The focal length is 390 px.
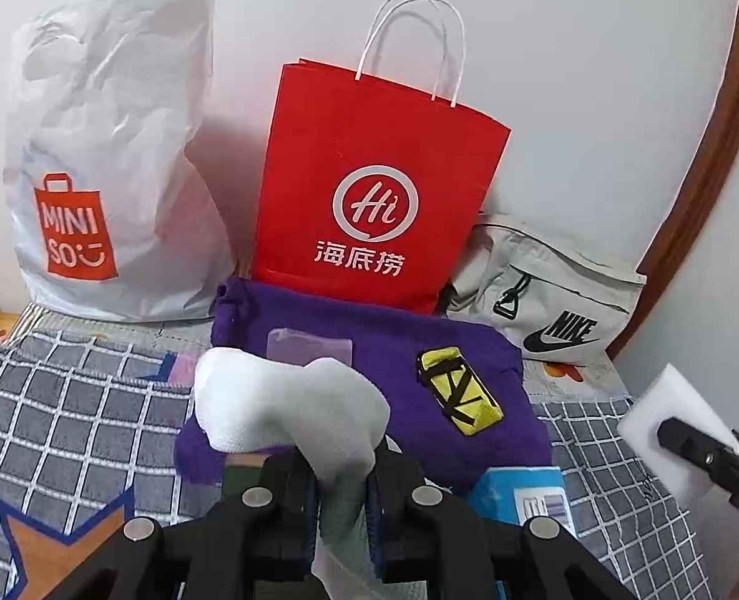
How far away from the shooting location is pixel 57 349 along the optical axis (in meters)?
0.285

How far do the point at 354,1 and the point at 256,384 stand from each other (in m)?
0.435

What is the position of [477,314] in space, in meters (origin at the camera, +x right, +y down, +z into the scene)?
(0.140, 0.017, 0.486)

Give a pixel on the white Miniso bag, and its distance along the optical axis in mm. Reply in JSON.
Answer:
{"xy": [114, 154], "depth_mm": 223}

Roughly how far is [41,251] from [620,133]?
2.510 ft

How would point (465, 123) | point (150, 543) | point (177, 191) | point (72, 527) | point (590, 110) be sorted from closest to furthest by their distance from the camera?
1. point (150, 543)
2. point (72, 527)
3. point (177, 191)
4. point (465, 123)
5. point (590, 110)

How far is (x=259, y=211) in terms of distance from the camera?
1.209 ft

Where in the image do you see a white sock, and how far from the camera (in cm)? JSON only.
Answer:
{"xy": [289, 410], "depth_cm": 8.5}

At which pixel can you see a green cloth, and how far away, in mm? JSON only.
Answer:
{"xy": [351, 560], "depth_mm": 90}

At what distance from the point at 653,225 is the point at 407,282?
0.553 metres

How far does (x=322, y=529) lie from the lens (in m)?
0.093

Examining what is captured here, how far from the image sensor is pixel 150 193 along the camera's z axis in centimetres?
24.9

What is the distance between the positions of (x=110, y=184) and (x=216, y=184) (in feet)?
0.718

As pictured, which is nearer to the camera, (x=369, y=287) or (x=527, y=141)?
(x=369, y=287)

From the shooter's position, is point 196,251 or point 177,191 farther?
point 196,251

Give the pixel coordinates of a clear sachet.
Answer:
[309,342]

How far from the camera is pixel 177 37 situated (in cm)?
19.6

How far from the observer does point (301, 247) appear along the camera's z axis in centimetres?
39.6

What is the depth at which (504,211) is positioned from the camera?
0.536m

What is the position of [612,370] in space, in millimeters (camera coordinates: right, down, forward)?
(447, 119, 592)

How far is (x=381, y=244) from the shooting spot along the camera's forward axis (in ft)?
1.318
